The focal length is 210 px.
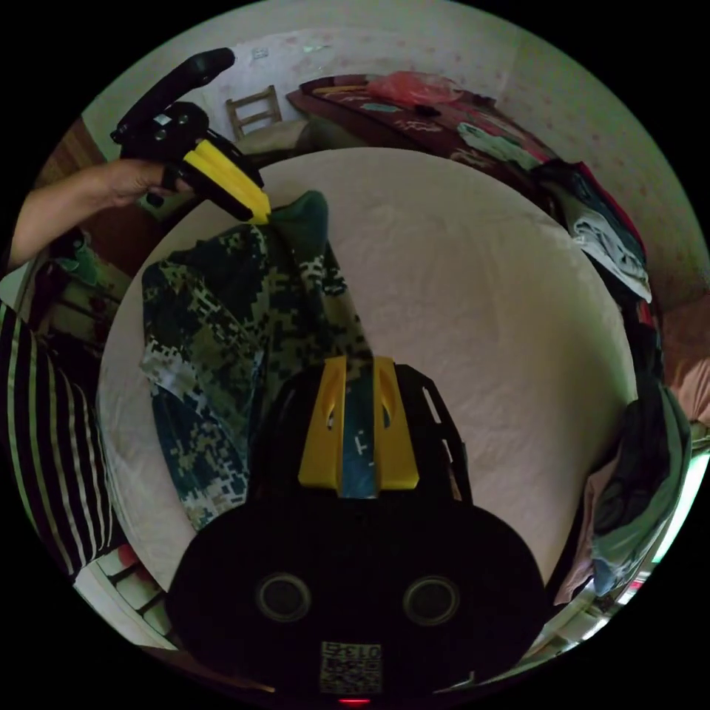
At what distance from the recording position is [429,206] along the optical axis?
9.53 inches

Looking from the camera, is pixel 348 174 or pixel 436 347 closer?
pixel 436 347

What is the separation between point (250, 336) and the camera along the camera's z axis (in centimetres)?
18.3

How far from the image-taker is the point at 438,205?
24.3cm

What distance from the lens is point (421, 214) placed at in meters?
0.238

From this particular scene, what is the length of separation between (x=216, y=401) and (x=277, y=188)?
0.328 meters

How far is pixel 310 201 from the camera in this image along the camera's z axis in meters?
0.215

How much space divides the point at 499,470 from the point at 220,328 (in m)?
0.332

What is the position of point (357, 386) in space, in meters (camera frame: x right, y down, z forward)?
(0.001, 0.023, 0.186)

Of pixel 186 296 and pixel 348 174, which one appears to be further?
pixel 348 174

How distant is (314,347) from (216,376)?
0.327ft

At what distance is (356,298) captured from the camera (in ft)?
0.692

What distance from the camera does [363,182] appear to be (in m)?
0.252

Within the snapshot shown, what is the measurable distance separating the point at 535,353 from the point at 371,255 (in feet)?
0.772

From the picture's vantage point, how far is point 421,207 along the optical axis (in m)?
0.241

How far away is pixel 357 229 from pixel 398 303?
115 mm

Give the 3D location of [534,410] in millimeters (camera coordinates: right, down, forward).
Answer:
(212, 58, 188)

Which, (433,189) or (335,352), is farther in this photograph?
(433,189)

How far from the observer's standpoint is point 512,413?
0.188 meters

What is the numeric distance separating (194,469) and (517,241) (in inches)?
21.20

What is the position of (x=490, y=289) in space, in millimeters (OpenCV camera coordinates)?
(166, -89, 215)
